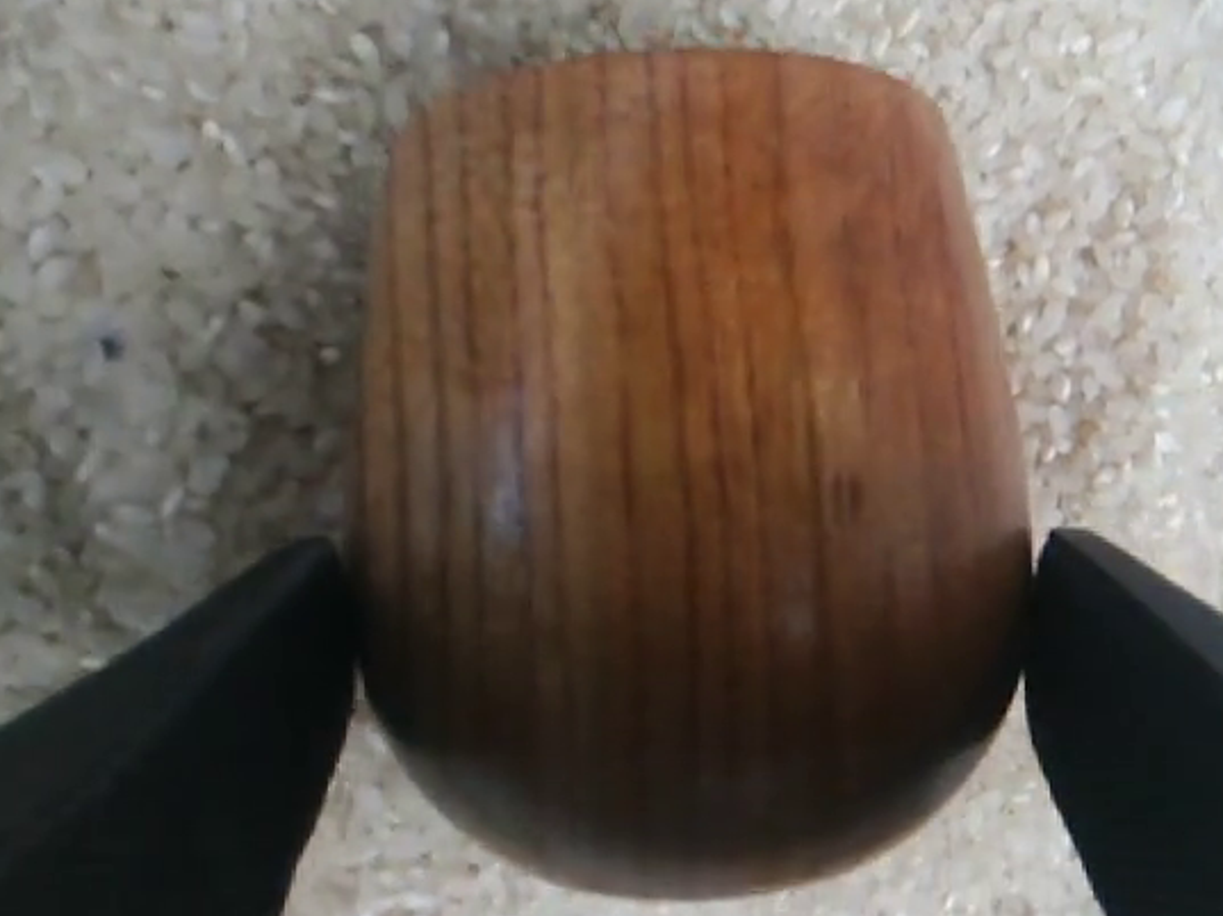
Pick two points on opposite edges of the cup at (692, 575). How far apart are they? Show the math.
Physical size ≈ 7.4 cm
Edges: (692, 48), (692, 896)
Size in the image = 896 − 48 = 848 px
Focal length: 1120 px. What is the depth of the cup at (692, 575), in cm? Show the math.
Distance = focal length × physical size / size in the image = 1120 × 7.4 / 848 = 9.8 cm
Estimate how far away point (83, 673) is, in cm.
12.9
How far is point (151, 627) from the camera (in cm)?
13.1
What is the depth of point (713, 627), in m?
0.089
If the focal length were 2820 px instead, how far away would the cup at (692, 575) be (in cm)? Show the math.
Distance = focal length × physical size / size in the image = 2820 × 7.4 / 848 = 24.6 cm
